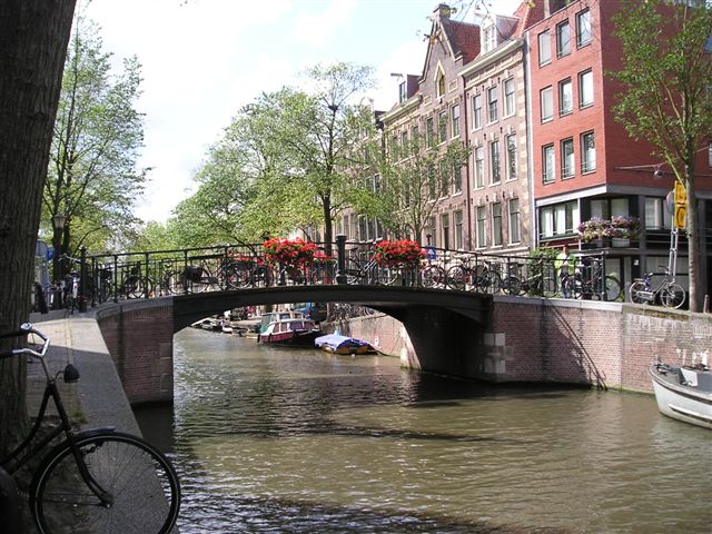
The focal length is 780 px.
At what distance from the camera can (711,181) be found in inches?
1233

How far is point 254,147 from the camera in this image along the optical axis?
4453cm

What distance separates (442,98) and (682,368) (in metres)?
26.5

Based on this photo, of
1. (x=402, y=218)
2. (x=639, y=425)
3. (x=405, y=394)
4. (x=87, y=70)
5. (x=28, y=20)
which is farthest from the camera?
(x=402, y=218)

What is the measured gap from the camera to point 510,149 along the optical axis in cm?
3484

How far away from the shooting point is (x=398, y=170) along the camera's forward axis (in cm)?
3491

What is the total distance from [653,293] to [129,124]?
20.0 meters

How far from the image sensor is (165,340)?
19172 millimetres

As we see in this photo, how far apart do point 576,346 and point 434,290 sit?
173 inches

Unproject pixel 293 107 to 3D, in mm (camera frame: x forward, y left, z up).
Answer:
(35688, 2877, 7308)

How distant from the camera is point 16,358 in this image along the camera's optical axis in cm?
456

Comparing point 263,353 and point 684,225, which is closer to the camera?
point 684,225

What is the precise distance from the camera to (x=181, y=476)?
11938mm

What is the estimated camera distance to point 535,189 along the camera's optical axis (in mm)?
32938

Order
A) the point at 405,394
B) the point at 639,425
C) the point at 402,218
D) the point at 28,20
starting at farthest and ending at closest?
the point at 402,218 → the point at 405,394 → the point at 639,425 → the point at 28,20

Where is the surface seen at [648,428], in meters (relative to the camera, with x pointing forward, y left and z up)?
(15.46, -5.79, -3.21)

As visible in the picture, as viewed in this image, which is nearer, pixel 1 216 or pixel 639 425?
pixel 1 216

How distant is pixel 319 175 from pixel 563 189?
10.8 m

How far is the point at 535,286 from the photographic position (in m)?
24.3

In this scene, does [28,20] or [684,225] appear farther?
[684,225]

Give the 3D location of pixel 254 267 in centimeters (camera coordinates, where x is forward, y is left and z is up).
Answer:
(2142, 280, -2)

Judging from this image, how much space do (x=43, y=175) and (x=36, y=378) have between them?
11.9ft

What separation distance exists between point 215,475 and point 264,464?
1.09 metres
